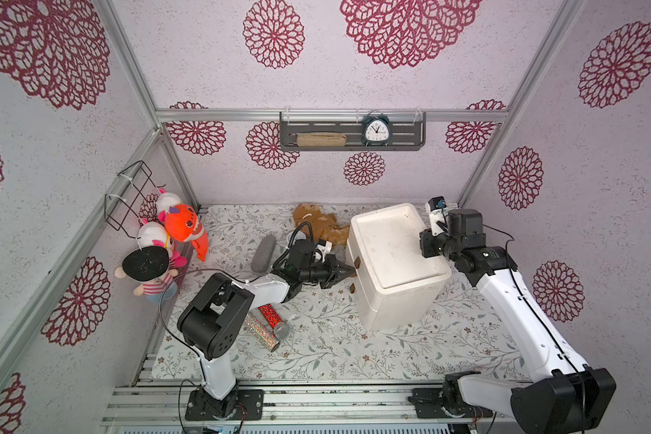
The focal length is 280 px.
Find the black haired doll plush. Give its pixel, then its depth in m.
(150, 265), 0.783 m
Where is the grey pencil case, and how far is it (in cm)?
(264, 252), 105.4 cm
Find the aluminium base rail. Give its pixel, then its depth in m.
(136, 405), 0.768 m
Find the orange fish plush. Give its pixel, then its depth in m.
(183, 221), 0.905 m
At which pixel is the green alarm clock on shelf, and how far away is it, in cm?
(376, 129), 91.8 cm
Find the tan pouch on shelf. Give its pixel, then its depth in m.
(303, 139), 0.904 m
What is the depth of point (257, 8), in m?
0.739
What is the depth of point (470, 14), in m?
0.752
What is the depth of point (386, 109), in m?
0.950
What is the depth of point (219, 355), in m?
0.500
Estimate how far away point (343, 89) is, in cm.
90.2
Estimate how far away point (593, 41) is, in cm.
68.7
